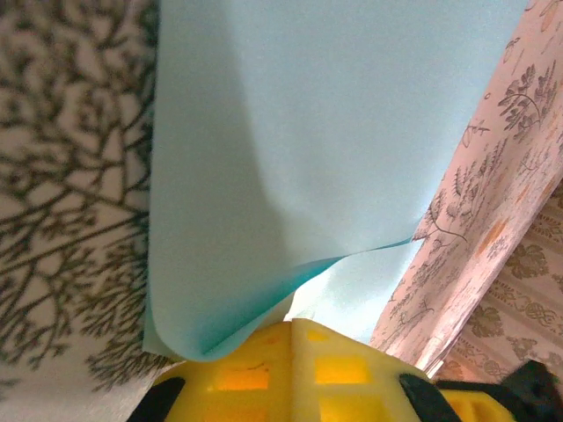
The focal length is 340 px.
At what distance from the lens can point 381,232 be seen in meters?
0.106

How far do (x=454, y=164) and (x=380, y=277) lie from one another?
50mm

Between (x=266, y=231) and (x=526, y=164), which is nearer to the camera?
(x=266, y=231)

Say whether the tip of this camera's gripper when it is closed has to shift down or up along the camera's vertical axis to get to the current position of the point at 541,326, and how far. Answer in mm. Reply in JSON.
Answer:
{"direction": "down", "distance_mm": 170}

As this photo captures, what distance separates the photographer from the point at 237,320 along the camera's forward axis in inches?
2.99

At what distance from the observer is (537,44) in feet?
0.407

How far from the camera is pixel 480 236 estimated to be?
0.252 metres

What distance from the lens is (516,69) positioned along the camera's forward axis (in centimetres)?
12.2

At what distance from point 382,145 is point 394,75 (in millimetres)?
16

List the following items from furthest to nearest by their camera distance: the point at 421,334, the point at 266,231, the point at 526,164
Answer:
1. the point at 421,334
2. the point at 526,164
3. the point at 266,231

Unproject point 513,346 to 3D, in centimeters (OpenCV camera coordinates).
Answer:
(42.6, 25.2, 63.1)

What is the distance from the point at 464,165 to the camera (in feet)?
0.445

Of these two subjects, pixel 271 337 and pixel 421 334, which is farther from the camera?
pixel 421 334

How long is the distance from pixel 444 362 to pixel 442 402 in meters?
0.784

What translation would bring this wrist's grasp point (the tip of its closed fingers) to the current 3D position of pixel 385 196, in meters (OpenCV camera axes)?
(0.026, -0.039, 0.001)

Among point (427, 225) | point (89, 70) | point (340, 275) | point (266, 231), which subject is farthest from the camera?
point (427, 225)

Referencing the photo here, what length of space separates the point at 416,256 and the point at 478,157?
0.050 m

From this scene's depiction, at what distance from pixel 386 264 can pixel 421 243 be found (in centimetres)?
3.5

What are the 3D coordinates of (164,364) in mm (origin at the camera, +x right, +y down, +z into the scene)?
(-23, 29, 65)

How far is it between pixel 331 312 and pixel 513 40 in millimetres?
103

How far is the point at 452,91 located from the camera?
0.092 metres

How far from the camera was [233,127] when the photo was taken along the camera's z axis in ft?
0.163

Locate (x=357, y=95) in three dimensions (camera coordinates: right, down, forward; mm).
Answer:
(14, -22, 65)

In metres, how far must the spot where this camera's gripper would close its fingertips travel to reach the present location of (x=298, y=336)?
0.015

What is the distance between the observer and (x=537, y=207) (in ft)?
1.552

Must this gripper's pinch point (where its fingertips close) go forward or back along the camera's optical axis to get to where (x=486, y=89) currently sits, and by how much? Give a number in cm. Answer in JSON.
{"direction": "forward", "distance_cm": 1.8}
